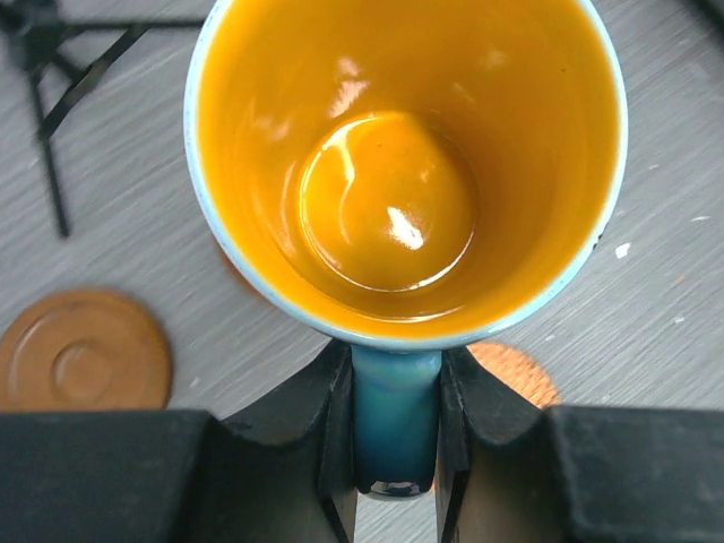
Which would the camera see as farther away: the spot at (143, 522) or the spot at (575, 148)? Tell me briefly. The spot at (575, 148) lies farther out.
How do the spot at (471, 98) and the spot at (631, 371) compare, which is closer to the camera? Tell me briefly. Should be the spot at (471, 98).
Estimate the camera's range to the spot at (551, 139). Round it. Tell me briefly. 11 cm, roughly.
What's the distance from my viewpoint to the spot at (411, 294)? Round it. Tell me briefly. It's 14 cm away.
